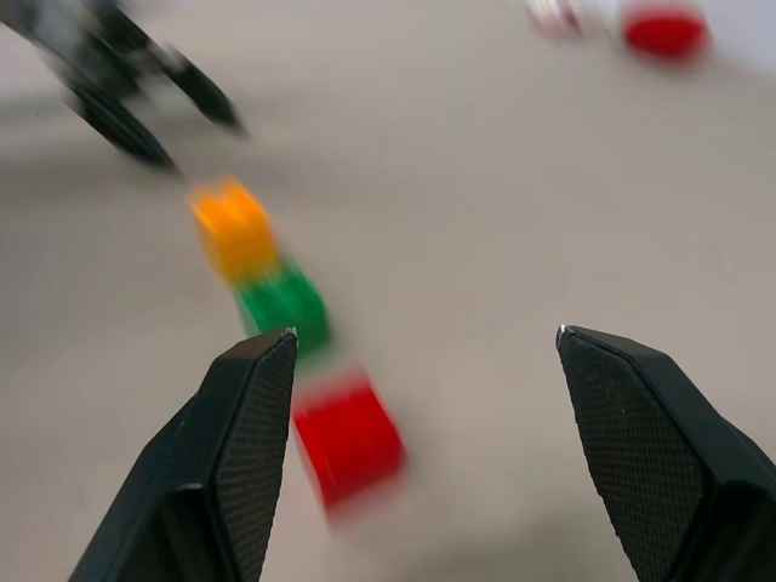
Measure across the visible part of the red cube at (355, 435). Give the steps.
Real size ≈ 3.0 cm
Endpoints: (307, 458), (390, 420)
Apparent size = √((390 − 307)² + (458 − 420)²) = 91 px
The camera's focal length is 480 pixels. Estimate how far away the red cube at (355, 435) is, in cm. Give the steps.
Depth = focal length × real size ÷ apparent size = 480 × 3.0 ÷ 91 = 15.8 cm
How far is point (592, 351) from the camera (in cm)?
8.7
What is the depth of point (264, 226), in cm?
22.8
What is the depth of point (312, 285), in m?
0.233
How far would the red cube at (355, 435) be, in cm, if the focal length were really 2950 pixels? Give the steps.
Depth = focal length × real size ÷ apparent size = 2950 × 3.0 ÷ 91 = 97.3 cm
